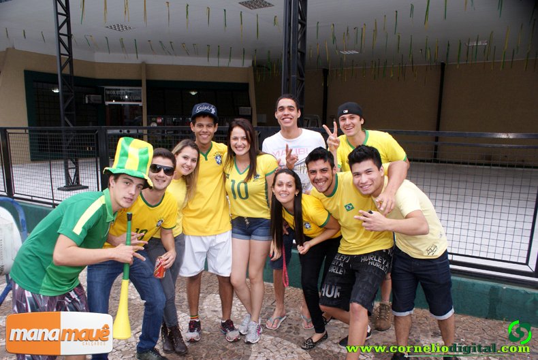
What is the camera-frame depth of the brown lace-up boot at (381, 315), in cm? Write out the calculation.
Edges: (384, 302), (382, 331)
Physical size across the line of sight ≈ 23.3 cm
Size in the image = √((384 - 382)² + (331 - 302)²) = 29 px
Focal length ≈ 400 px
Depth = focal length × physical size / size in the image = 400 × 23.3 / 29 = 321.4 cm
